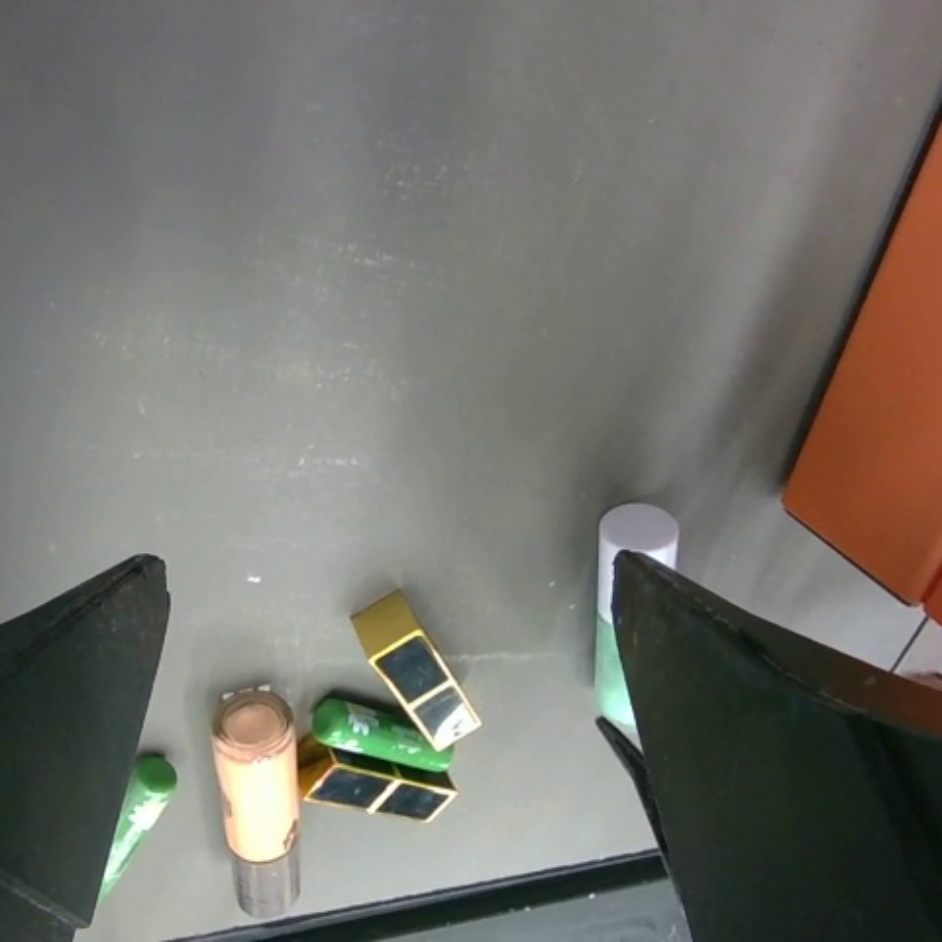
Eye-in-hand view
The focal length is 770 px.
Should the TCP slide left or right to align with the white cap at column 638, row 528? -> right
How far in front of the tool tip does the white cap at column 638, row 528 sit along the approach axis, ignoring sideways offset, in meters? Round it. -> 0.10
